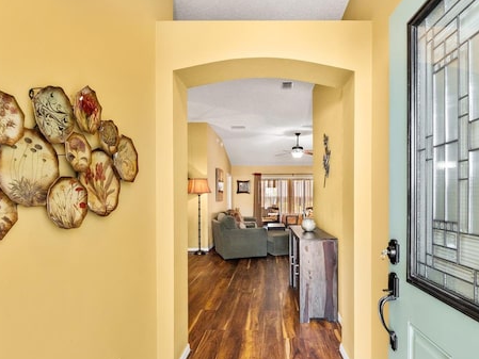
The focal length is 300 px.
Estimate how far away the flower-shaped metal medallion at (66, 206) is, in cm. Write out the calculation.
Edge pixels: (66, 177), (66, 229)
Physical size ≈ 19.4 cm
Apparent size = 229 − 177 = 52 px
Distance = focal length × physical size ÷ apparent size = 300 × 19.4 ÷ 52 = 111.9 cm
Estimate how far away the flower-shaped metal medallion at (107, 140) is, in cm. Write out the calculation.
Edge pixels: (108, 119), (111, 156)
Physical size ≈ 17.0 cm
Apparent size = √((111 − 108)² + (156 − 119)²) = 37 px
Distance = focal length × physical size ÷ apparent size = 300 × 17.0 ÷ 37 = 137.8 cm
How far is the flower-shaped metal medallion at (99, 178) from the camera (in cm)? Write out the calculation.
Edge pixels: (91, 152), (111, 212)
Physical size ≈ 28.4 cm
Apparent size = √((111 − 91)² + (212 − 152)²) = 63 px
Distance = focal length × physical size ÷ apparent size = 300 × 28.4 ÷ 63 = 135.2 cm
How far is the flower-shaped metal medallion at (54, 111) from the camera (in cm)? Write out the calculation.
Edge pixels: (47, 85), (60, 143)
Physical size ≈ 20.7 cm
Apparent size = √((60 − 47)² + (143 − 85)²) = 59 px
Distance = focal length × physical size ÷ apparent size = 300 × 20.7 ÷ 59 = 105.3 cm
